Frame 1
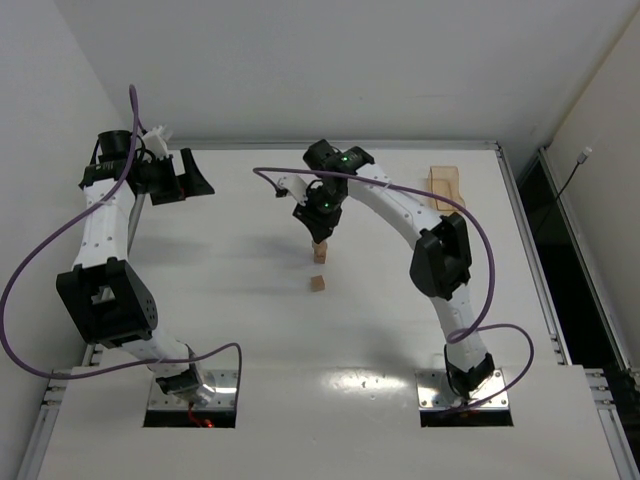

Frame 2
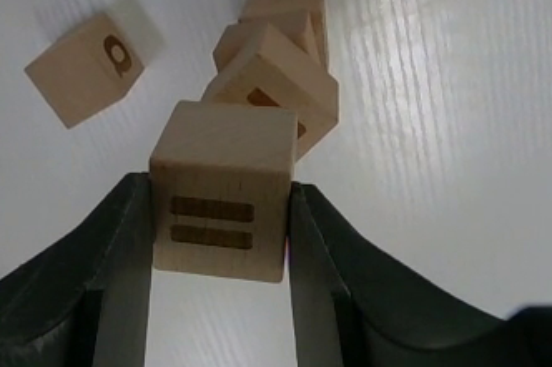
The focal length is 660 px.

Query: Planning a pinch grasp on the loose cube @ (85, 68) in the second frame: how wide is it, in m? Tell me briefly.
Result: 0.040 metres wide.
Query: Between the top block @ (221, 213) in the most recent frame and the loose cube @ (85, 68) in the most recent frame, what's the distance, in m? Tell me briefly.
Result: roughly 0.125 metres
